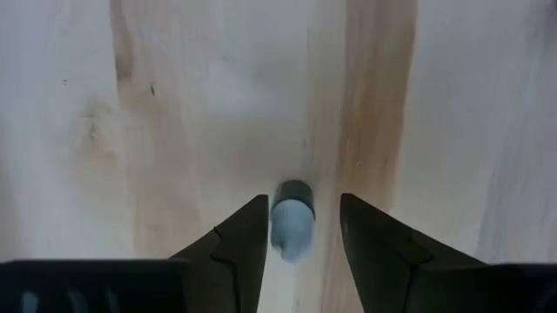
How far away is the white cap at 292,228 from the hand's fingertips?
~0.4in.
